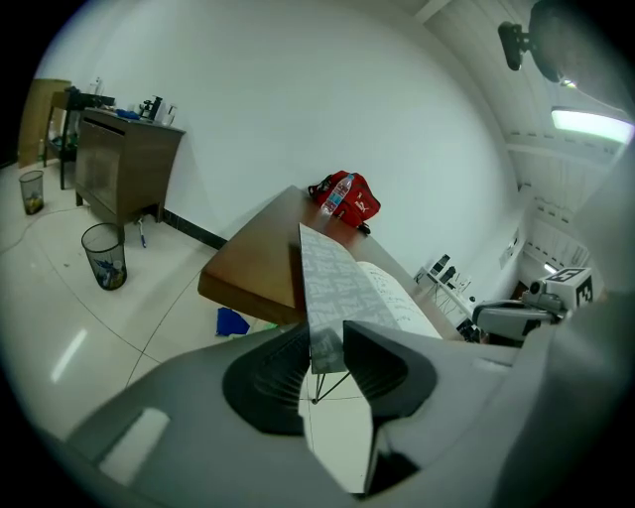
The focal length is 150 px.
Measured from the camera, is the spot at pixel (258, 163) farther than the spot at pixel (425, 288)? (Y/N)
N
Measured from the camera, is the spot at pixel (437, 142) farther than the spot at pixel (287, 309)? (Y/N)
Y
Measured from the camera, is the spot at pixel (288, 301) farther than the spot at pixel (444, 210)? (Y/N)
N
